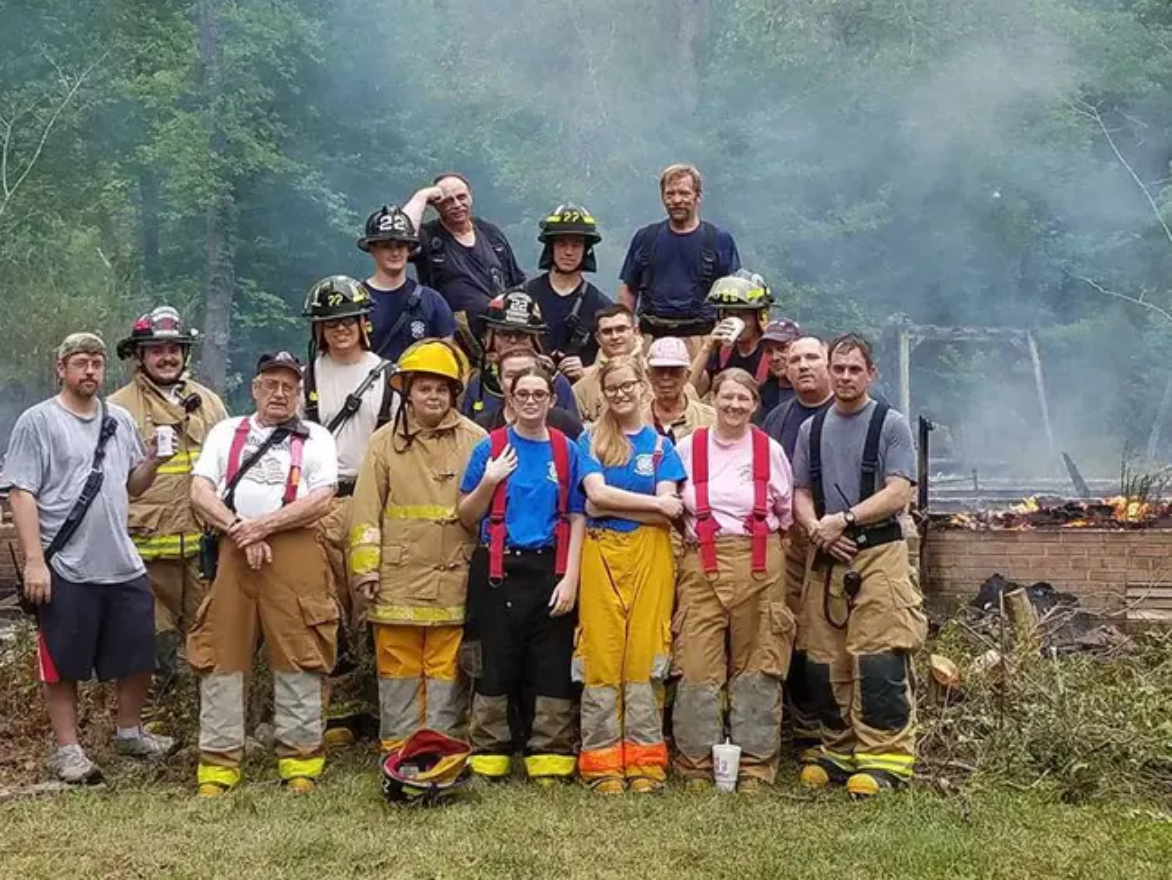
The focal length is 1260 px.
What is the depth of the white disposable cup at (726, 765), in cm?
560.9
